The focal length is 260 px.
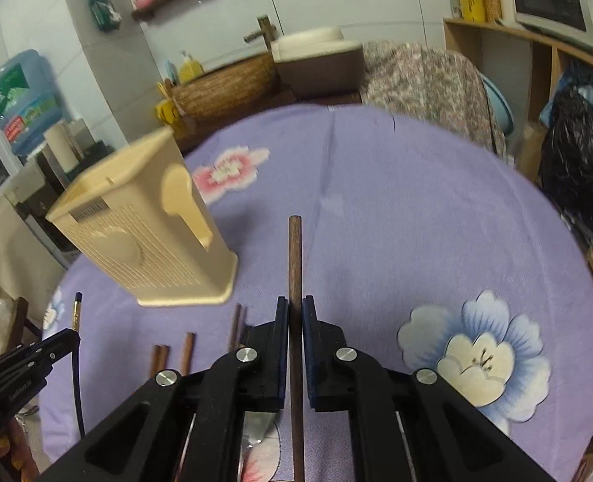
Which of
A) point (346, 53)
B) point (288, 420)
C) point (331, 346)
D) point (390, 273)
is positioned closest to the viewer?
point (331, 346)

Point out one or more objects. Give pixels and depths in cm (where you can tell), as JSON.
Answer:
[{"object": "brown wooden chopstick", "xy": [295, 257]}, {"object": "black bag", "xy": [585, 176]}, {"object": "purple floral cloth", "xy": [399, 219], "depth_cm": 25.4}, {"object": "holder", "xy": [146, 240], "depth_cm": 17.3}]

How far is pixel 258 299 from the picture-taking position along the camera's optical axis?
0.770 ft

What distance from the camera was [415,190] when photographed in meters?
0.28

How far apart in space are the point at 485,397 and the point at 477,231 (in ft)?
0.52

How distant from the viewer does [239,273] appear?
0.856ft

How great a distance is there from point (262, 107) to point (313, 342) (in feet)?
2.31

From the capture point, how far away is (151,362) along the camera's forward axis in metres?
0.21

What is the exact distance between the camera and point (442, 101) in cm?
55.0

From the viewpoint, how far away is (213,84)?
1.952ft

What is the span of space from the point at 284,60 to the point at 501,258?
1.995 ft

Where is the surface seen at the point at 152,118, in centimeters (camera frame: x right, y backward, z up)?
(-60.0, -87.7, 50.9)

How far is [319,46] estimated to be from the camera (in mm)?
473

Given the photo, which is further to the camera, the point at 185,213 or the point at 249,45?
the point at 249,45

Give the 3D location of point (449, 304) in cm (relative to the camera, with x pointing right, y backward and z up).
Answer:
(12.4, -18.1, -5.2)

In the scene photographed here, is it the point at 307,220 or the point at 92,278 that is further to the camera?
the point at 92,278

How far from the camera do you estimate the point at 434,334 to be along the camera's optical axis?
169 mm

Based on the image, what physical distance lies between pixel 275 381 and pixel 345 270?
0.557ft
